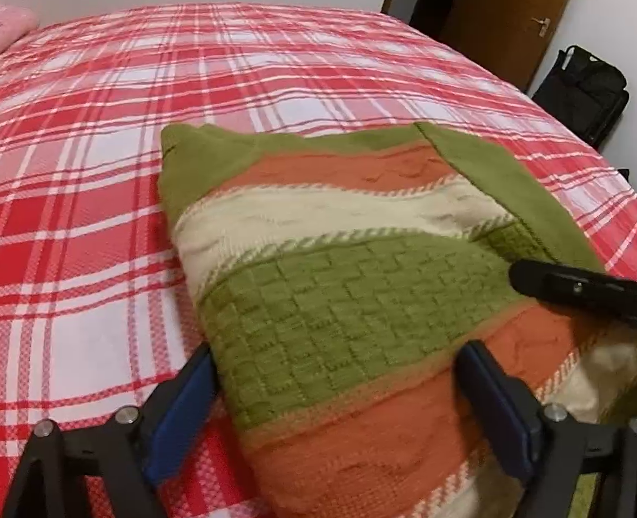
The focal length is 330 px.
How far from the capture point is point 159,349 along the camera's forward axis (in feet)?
0.40

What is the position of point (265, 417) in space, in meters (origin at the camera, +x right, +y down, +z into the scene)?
(-0.014, 0.042, 0.080)

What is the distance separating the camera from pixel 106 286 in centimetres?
13.5

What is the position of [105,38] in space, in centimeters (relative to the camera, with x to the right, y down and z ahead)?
(-38.5, -38.4, 39.6)

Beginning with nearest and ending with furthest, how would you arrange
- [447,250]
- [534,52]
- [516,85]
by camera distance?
[447,250] → [534,52] → [516,85]

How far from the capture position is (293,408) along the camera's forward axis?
0.08 meters

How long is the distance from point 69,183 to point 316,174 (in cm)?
16.9

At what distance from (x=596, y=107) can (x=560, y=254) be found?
6.393 feet

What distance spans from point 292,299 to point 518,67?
7.883 feet

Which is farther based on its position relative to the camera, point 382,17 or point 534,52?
point 534,52

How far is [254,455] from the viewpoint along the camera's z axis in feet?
0.26

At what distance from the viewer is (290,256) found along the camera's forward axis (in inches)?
4.18

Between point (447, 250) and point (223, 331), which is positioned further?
point (447, 250)

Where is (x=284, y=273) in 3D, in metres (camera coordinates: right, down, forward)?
(-0.011, 0.004, 0.102)

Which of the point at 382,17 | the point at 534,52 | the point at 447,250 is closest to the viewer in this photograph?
the point at 447,250

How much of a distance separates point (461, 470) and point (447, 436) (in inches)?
0.47

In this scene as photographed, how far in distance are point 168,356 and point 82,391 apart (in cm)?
4.2

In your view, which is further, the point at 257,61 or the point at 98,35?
the point at 98,35

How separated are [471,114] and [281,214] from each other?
364 millimetres

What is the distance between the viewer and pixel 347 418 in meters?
0.08

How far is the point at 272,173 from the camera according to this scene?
0.470 feet

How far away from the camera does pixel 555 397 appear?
0.304 ft

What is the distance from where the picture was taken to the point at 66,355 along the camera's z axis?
0.11 metres
